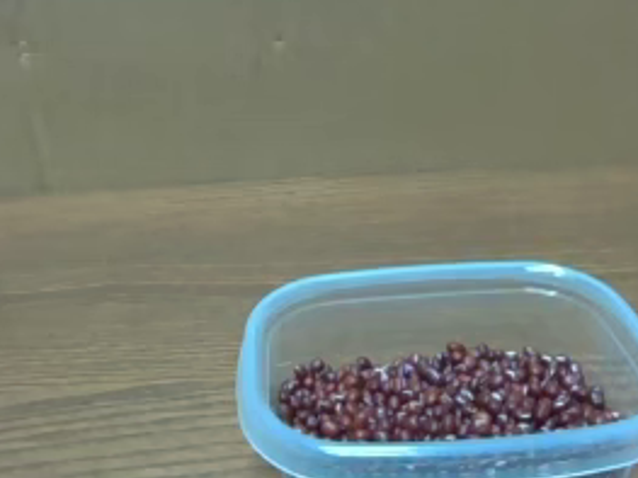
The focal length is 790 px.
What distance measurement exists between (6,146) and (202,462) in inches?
14.21

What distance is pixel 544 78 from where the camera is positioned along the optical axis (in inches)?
23.70

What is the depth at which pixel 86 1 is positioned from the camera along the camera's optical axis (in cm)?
55.8

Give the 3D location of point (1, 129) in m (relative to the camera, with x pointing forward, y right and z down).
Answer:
(0.603, -0.248, -0.085)

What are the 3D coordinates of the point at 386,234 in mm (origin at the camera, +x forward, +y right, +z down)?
(543, 46, -4)

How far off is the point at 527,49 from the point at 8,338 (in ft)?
1.359

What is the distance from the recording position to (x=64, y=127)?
0.604m

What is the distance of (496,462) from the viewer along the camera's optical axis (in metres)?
0.258

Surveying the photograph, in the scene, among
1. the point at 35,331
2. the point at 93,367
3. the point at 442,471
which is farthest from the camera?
the point at 35,331

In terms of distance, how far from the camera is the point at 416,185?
2.000 ft

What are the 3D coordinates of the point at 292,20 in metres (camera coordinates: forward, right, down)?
(0.572, -0.020, -0.160)

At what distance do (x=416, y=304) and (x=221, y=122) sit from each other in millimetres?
303

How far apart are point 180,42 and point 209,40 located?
2.2 centimetres

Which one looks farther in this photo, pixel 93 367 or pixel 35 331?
pixel 35 331

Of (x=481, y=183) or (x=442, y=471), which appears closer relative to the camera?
(x=442, y=471)

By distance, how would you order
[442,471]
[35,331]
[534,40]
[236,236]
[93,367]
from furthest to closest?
1. [534,40]
2. [236,236]
3. [35,331]
4. [93,367]
5. [442,471]

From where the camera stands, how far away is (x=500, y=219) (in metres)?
0.555

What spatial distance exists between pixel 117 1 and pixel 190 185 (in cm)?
15.2

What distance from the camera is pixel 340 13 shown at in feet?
1.874

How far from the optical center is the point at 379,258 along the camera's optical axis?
20.33 inches

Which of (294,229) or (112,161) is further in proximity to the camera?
(112,161)

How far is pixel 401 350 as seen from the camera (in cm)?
36.2

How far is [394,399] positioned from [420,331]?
0.046 meters
